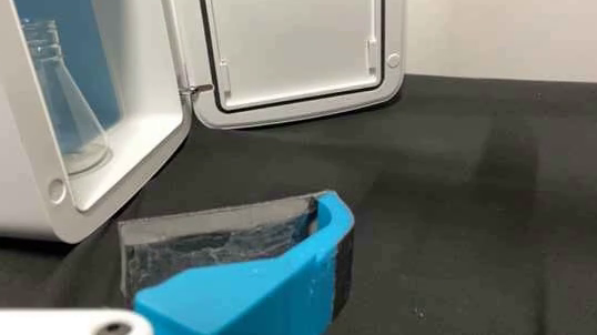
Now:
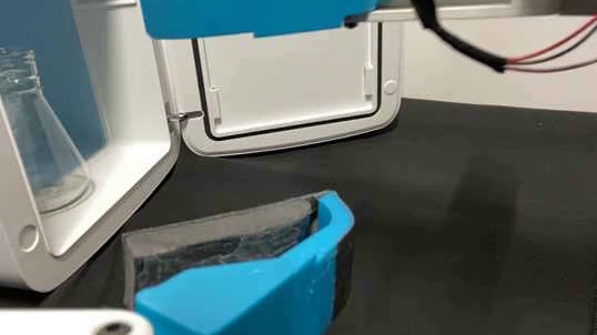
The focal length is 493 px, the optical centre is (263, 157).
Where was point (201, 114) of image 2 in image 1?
[211, 88]
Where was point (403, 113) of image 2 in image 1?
[406, 87]
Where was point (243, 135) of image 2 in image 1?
[252, 108]
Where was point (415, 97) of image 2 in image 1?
[415, 72]
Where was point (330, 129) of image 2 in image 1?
[335, 102]
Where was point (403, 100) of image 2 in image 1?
[405, 75]
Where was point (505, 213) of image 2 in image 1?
[504, 171]
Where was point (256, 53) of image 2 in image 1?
[264, 26]
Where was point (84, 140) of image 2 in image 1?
[101, 113]
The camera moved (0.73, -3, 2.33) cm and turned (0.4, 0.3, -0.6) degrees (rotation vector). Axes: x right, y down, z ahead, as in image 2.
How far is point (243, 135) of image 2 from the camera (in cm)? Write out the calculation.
In image 1: (252, 108)
Lens distortion: small
Without the rotation = (252, 108) rotated by (-0.4, -0.3, 0.6) degrees = (250, 111)
Parallax in y = 111 − 135 = -24 px
Pixels from centre = 111 − 157 = -46 px
Depth = (focal length × move down − pixels from centre × move ahead) ÷ parallax = (493 × (-3) − (-46) × 2.33) ÷ (-24) = (-1479 − (-107.18)) ÷ (-24) = -1371.82 ÷ (-24) = 57.2 cm
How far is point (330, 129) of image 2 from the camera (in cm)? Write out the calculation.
In image 1: (335, 102)
Lens distortion: small
Without the rotation = (335, 102) rotated by (-0.4, -0.3, 0.6) degrees = (333, 106)
Parallax in y = 106 − 129 = -23 px
Pixels from centre = 106 − 157 = -51 px
Depth = (focal length × move down − pixels from centre × move ahead) ÷ parallax = (493 × (-3) − (-51) × 2.33) ÷ (-23) = (-1479 − (-118.83)) ÷ (-23) = -1360.17 ÷ (-23) = 59.1 cm
